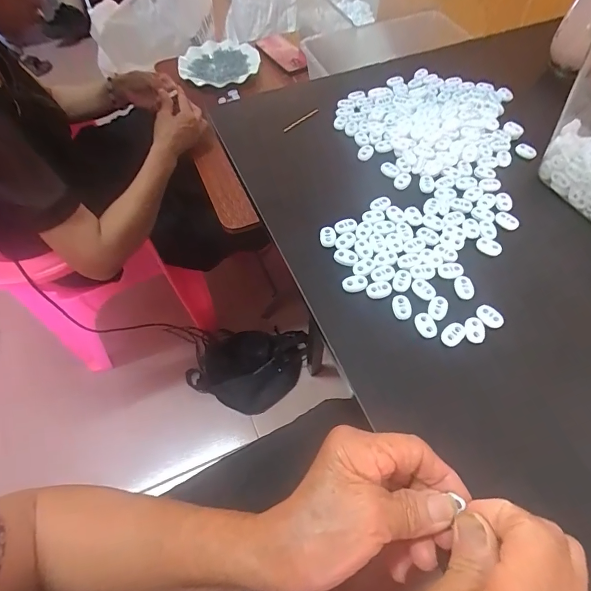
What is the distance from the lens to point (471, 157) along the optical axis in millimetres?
430

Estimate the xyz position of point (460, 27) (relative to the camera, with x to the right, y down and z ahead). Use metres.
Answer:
(0.324, -0.526, 0.774)

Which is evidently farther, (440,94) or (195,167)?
(195,167)

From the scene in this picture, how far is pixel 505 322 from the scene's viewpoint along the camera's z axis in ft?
1.09

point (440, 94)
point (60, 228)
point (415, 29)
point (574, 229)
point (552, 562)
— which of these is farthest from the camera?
point (415, 29)

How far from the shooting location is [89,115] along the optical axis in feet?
2.97

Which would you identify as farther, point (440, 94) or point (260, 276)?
point (260, 276)

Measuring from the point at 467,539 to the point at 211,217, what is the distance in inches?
30.45

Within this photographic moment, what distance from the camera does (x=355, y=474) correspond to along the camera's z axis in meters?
0.21

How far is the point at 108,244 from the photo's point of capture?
681 millimetres

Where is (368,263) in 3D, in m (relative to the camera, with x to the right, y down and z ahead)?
(0.067, -0.029, 0.360)

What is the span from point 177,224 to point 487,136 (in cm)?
66.0

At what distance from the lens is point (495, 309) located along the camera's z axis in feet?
1.10

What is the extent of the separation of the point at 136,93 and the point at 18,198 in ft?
1.10

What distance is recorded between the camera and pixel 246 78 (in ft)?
3.10

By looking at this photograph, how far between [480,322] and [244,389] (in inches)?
30.31

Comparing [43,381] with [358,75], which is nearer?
[358,75]

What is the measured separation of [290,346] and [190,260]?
0.37m

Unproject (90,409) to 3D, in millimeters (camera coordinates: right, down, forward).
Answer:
(-727, 403, 1396)

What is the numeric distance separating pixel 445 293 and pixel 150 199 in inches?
20.89

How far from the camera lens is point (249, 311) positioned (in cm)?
108.9

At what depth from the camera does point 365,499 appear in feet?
0.66

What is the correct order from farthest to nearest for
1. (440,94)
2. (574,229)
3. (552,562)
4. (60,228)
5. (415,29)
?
(415,29)
(60,228)
(440,94)
(574,229)
(552,562)
